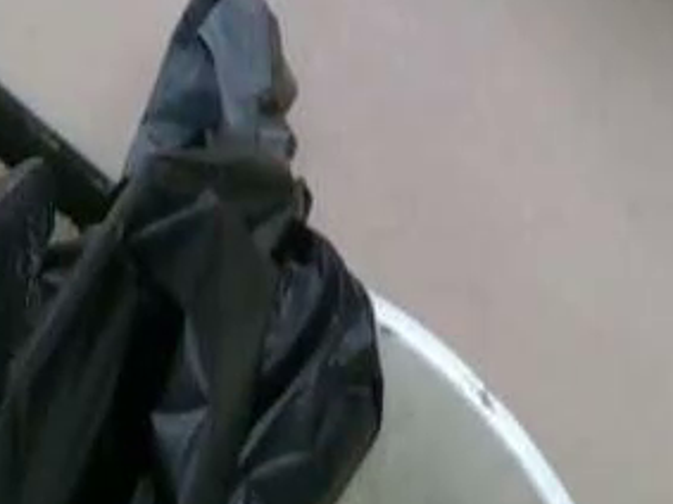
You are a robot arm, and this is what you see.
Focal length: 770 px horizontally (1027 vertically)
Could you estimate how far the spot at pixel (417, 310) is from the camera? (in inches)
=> Estimated at 20.5 inches.
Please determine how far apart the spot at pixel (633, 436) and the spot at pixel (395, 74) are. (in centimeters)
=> Roughly 21.7 centimeters in a straight line.
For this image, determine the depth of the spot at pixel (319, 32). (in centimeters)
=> Roughly 46.8 centimeters from the viewpoint.
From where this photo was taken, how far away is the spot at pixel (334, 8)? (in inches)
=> Close to 18.0 inches.
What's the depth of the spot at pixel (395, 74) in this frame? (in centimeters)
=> Roughly 45.7 centimeters from the viewpoint.
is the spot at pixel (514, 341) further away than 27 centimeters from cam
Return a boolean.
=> true
